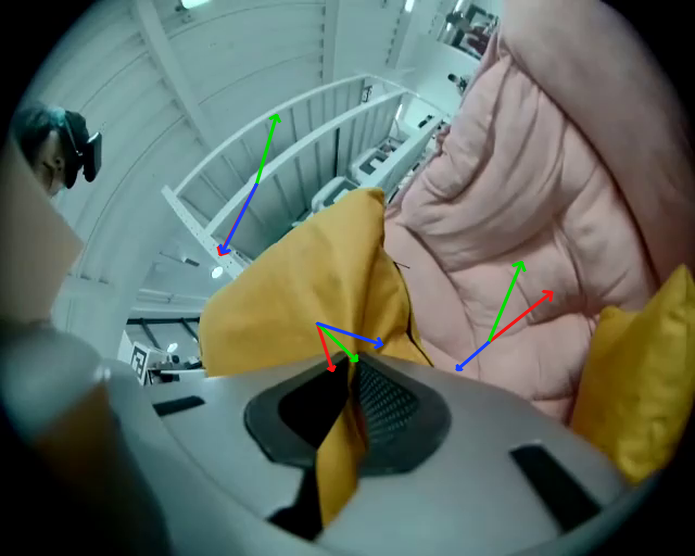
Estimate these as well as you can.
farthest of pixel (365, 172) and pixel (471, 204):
pixel (365, 172)
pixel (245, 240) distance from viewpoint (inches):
32.4
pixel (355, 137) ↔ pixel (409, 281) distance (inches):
49.8
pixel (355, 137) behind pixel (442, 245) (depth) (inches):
28.7
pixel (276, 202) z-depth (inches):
33.7
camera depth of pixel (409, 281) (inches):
13.6
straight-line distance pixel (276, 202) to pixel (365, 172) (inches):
22.2
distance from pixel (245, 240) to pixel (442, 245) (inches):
37.3
